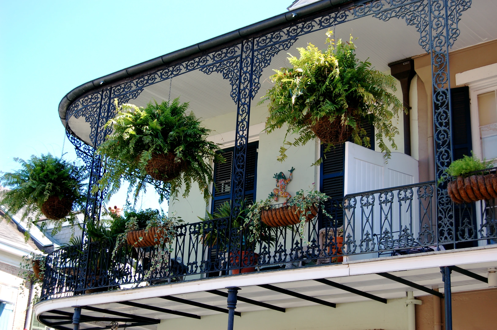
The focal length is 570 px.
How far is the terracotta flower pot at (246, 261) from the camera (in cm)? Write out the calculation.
Endpoints: (229, 261), (257, 261)
Physical size ≈ 32.3 cm
Size in the image = 257 − 229 = 28 px
Depth = focal length × physical size / size in the image = 570 × 32.3 / 28 = 657.5 cm
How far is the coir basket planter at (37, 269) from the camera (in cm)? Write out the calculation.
Endpoints: (35, 259), (41, 281)
Physical size ≈ 32.9 cm
Size in the image = √((41 − 35)² + (281 − 259)²) = 23 px
Depth = focal length × physical size / size in the image = 570 × 32.9 / 23 = 815.3 cm
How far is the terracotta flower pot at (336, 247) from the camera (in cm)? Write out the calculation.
Endpoints: (337, 236), (337, 262)
Physical size ≈ 29.9 cm
Size in the image = 262 − 236 = 26 px
Depth = focal length × physical size / size in the image = 570 × 29.9 / 26 = 655.5 cm
